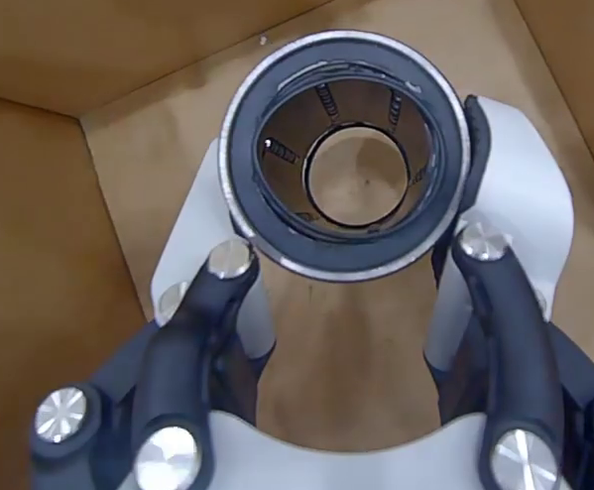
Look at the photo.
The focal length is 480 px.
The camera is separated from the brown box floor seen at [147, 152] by 9.2 in.
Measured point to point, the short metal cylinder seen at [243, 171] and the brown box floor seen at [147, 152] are 6.2 in apart.
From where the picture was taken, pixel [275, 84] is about 3.6 in away.
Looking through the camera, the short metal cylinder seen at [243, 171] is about 3.6 in away.
